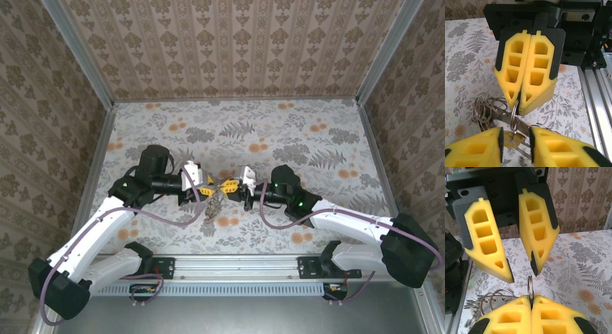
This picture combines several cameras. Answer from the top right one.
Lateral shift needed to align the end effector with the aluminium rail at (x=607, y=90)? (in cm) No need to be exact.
right by 24 cm
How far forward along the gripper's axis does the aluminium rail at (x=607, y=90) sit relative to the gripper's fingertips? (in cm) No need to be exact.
25 cm
